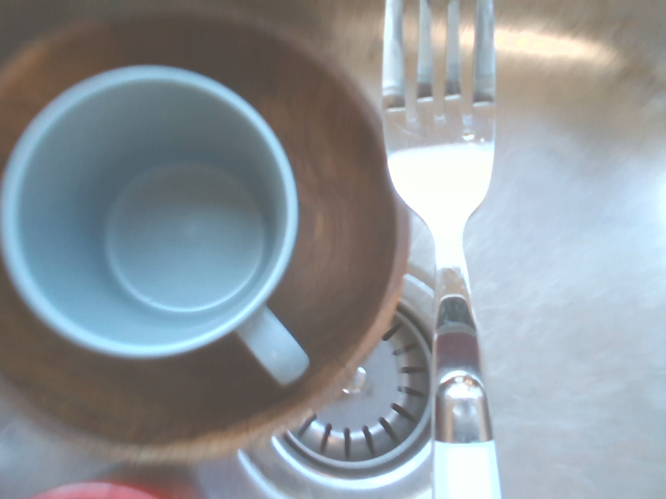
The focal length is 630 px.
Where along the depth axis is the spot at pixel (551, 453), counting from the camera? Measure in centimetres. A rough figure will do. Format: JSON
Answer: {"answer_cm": 27}
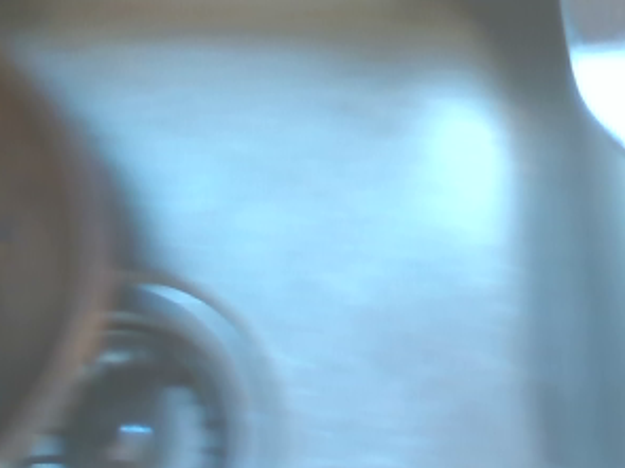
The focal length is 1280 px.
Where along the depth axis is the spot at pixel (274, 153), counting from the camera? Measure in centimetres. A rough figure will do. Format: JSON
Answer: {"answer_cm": 28}
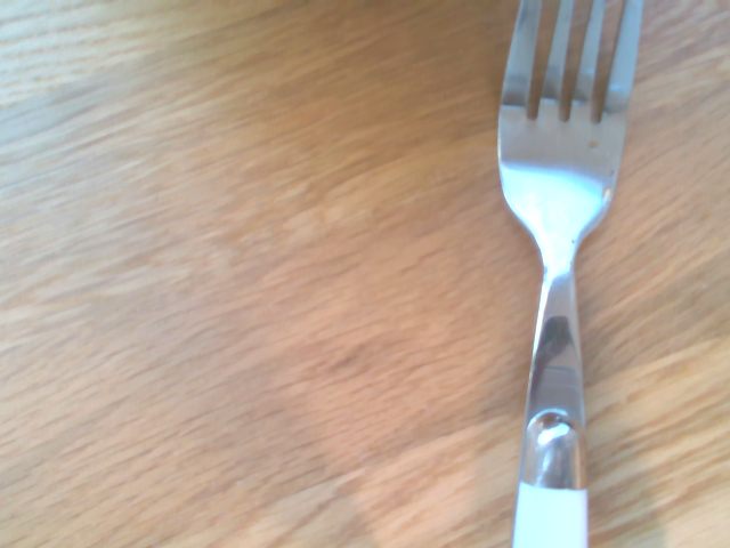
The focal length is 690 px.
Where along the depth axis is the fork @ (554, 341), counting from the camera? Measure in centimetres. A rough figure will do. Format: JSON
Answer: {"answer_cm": 16}
